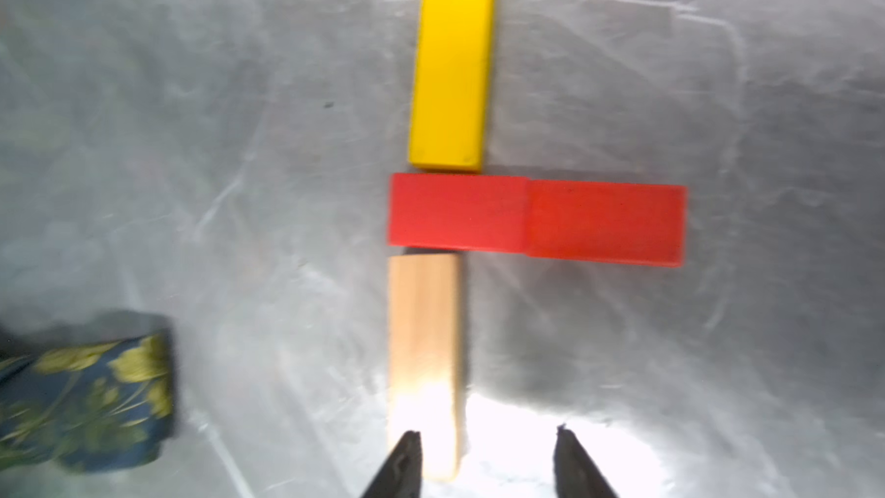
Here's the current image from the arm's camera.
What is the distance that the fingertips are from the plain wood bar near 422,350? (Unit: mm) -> Approximately 52 millimetres.
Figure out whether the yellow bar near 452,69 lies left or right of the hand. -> Left.
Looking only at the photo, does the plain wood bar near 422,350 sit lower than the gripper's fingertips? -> No.
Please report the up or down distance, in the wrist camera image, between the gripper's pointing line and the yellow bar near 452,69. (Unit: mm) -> Up by 93 millimetres.
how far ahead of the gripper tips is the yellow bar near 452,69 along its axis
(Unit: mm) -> Approximately 95 millimetres.
